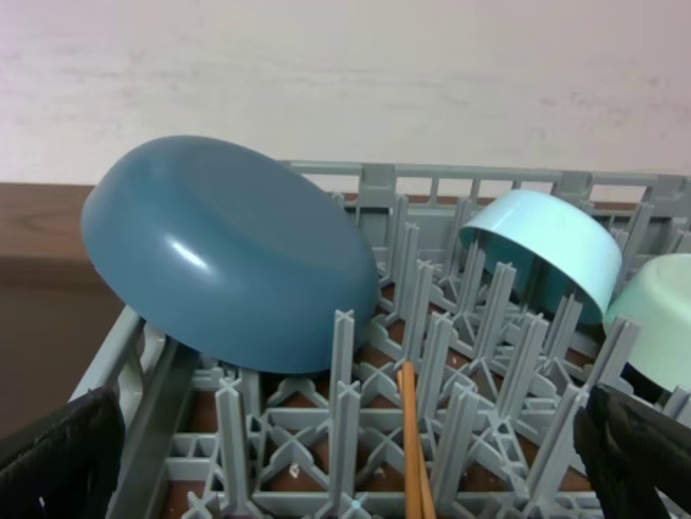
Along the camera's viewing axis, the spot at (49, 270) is 415 mm out.
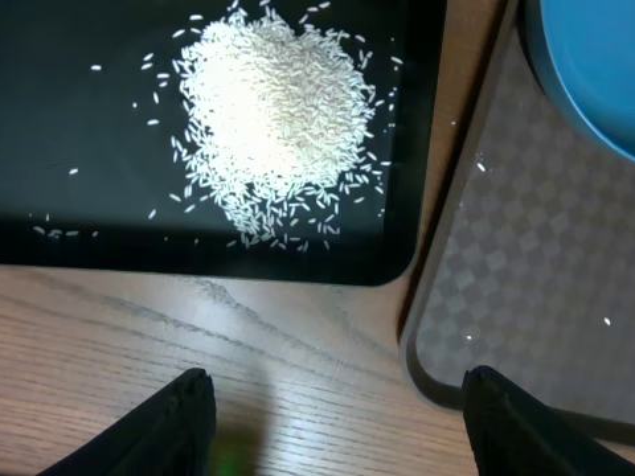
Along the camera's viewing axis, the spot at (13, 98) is 243 mm out.
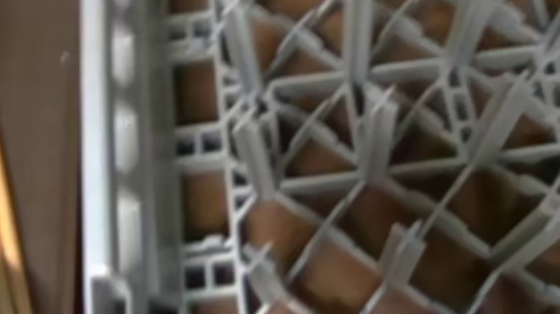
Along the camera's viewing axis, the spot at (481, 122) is 283 mm out.
